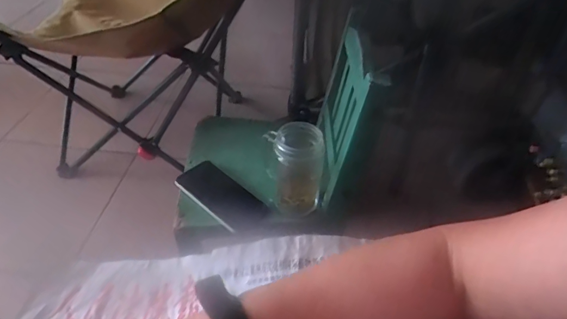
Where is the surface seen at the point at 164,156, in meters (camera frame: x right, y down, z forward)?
(-0.283, -0.007, 1.002)

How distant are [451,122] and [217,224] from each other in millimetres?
665

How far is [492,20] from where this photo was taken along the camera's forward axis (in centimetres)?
70.2

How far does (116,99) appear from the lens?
1.334 m

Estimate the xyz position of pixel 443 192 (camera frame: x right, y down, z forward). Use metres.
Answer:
(0.411, 0.086, 1.061)

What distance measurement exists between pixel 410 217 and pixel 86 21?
2.851ft

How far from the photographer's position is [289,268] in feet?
1.240

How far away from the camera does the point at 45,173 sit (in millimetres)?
1033

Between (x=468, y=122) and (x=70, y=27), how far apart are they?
37.87 inches

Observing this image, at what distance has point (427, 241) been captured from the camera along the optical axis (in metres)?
0.322

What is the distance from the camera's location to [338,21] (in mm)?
800

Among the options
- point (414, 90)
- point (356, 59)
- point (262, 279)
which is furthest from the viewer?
point (414, 90)

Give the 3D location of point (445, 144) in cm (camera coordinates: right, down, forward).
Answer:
(41.2, -3.8, 105.1)

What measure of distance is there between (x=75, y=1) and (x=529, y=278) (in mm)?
1105

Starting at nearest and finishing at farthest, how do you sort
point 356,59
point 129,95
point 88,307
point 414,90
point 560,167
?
1. point 88,307
2. point 356,59
3. point 560,167
4. point 414,90
5. point 129,95

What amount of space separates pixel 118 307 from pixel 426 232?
0.309m

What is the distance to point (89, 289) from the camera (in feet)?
1.430

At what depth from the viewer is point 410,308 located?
296 mm

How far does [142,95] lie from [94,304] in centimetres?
108.0

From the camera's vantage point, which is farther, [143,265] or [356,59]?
[356,59]

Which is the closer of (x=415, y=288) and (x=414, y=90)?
(x=415, y=288)

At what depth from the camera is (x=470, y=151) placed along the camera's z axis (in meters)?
1.060

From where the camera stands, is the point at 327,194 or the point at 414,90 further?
the point at 414,90
